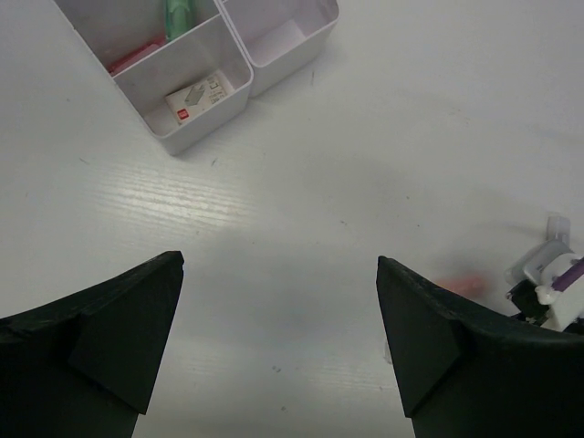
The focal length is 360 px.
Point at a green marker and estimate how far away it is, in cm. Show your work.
Pixel: (178, 14)
Edge pixels: (165, 21), (195, 19)
Size in the image = √((195 - 165)² + (21 - 19)²) = 30 px
Physical size ≈ 2.4 cm
Distance = focal length × physical size / size in the image = 360 × 2.4 / 30 = 28.8 cm
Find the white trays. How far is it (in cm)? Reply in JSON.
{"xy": [239, 64], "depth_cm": 30.0}
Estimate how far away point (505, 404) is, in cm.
6.4
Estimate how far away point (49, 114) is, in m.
0.319
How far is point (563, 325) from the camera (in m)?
0.228
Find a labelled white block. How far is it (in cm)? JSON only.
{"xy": [199, 96], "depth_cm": 32.6}
